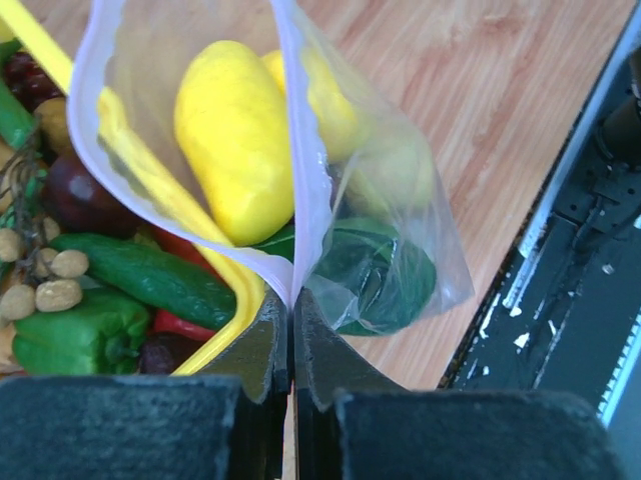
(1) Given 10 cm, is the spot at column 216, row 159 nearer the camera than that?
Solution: No
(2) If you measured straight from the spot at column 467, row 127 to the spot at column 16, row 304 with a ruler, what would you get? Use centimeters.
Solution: 43.4
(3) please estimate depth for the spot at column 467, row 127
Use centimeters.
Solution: 46.4
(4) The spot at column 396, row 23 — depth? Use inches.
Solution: 19.6
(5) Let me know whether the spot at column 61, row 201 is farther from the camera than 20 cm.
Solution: Yes
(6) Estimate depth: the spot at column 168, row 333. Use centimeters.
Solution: 30.8
